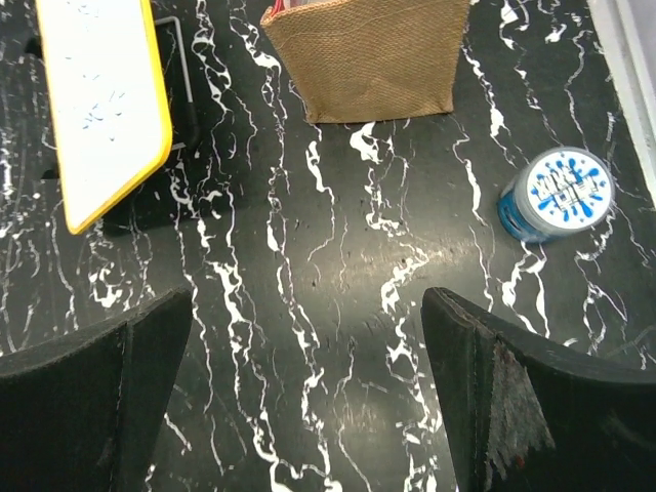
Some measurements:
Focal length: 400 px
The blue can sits 29.5 cm from the camera.
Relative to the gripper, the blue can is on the right.
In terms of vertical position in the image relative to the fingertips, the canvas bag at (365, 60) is further up.
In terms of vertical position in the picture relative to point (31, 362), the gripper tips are further up.
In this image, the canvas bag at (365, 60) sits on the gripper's right.
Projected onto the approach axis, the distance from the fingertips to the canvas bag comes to 22.3 cm.
